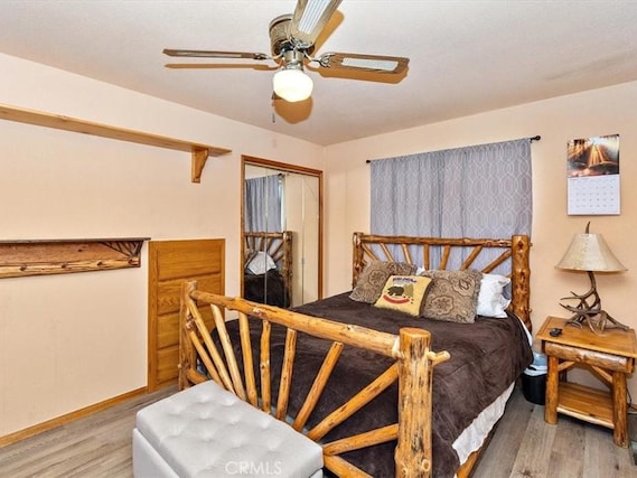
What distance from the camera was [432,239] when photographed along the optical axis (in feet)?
11.4

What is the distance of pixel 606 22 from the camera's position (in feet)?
5.94

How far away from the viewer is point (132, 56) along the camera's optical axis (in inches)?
84.4

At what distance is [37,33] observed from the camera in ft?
6.19

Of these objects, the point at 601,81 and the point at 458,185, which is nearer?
the point at 601,81

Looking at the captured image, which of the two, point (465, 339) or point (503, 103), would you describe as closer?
point (465, 339)

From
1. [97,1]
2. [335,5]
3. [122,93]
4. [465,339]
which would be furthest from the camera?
[122,93]

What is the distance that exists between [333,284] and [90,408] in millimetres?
2754

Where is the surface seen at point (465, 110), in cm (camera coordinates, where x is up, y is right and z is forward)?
(117, 133, 315)

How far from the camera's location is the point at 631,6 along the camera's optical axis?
1676 millimetres

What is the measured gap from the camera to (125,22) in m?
1.79

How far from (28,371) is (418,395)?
253 centimetres

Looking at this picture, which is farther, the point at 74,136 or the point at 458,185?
the point at 458,185

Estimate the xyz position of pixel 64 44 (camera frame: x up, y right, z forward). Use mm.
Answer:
(1147, -1498, 2000)

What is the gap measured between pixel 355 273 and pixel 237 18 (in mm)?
2817

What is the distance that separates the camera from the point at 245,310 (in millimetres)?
1939

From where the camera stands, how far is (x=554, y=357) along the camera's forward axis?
2390 mm

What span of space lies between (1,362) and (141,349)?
0.88m

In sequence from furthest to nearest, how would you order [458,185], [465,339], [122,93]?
[458,185] > [122,93] > [465,339]

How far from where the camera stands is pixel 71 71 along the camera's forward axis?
92.3 inches

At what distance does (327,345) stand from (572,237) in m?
2.20

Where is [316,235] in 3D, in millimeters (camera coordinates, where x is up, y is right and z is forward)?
(41, -32, 4371)

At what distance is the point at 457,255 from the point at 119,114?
3.17 meters
